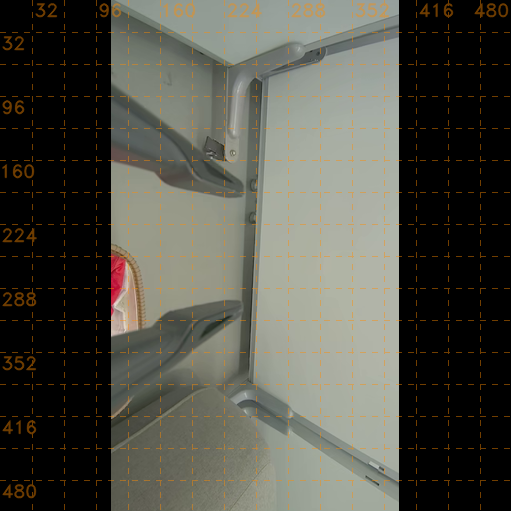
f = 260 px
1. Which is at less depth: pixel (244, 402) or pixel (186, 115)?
Pixel (186, 115) is closest.
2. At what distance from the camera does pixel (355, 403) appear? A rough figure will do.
Close to 649 mm.
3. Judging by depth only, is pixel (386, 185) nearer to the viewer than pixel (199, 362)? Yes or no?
Yes.
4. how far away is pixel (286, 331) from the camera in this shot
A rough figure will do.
Approximately 746 mm.
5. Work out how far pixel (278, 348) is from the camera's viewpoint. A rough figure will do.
775 mm from the camera.
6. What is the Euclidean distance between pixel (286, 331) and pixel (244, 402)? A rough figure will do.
Close to 317 mm.
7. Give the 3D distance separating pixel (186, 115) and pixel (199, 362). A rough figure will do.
roughly 674 mm
